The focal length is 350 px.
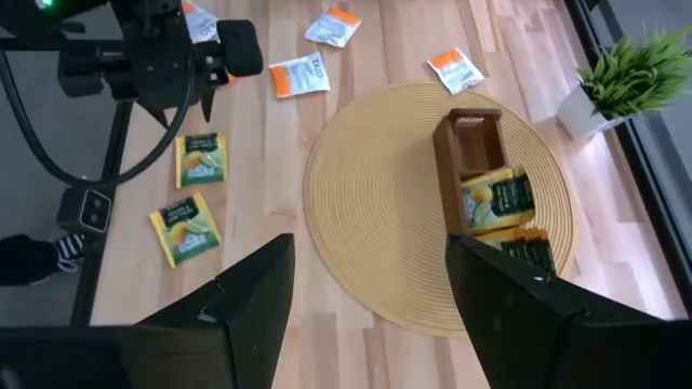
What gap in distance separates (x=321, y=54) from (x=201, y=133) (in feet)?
0.721

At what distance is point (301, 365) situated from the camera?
1.273ft

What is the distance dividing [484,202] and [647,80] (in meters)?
0.239

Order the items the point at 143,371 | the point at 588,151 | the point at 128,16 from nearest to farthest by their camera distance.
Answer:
the point at 143,371 → the point at 128,16 → the point at 588,151

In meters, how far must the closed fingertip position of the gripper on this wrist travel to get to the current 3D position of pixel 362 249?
0.336

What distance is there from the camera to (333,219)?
0.452 metres

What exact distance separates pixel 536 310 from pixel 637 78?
0.498m

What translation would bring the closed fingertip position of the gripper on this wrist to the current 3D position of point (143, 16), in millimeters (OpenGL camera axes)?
(-175, 161, -177)

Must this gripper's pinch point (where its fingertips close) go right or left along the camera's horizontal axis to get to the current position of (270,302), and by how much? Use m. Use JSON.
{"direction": "left", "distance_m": 0.027}

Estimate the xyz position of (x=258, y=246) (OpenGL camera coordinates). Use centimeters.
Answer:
(-10.5, -6.9, -43.3)

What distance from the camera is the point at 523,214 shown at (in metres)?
0.391

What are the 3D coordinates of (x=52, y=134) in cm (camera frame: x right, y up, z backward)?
(-113.1, 21.8, -135.1)

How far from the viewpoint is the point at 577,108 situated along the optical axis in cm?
49.3

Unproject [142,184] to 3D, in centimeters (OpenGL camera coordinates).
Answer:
(-26.0, 0.8, -45.0)

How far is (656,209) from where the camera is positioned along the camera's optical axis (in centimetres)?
48.2

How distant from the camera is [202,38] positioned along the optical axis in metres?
0.541

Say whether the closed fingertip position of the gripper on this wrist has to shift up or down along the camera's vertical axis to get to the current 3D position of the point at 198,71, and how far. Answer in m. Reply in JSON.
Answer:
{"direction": "up", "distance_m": 0.122}

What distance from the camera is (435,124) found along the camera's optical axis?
518mm

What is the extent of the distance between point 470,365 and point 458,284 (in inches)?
14.35

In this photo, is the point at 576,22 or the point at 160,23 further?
the point at 576,22

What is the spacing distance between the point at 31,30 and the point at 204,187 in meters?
0.244

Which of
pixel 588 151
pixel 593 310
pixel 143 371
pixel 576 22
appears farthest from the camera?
pixel 576 22

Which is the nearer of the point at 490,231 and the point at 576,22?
the point at 490,231

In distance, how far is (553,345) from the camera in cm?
6.3

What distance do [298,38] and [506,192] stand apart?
15.34 inches

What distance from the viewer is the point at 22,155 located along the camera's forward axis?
4.308ft

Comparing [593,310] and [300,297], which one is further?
[300,297]
